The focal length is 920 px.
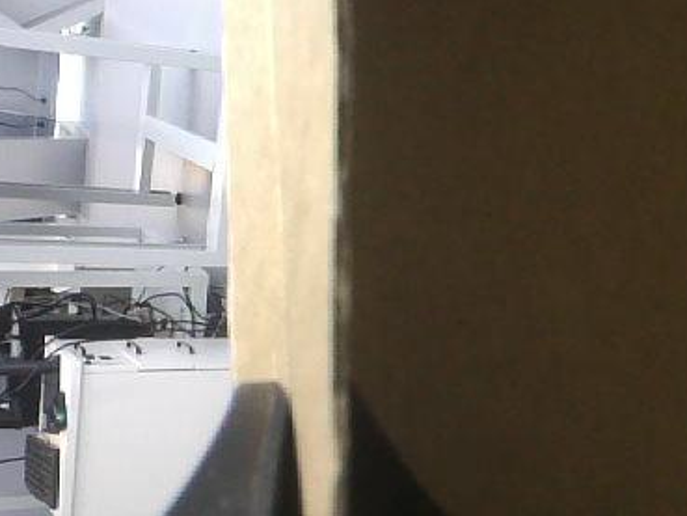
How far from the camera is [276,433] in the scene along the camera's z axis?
10.1 centimetres

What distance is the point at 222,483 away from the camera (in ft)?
0.296

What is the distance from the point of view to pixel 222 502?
0.087 m

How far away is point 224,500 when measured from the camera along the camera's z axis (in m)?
0.088
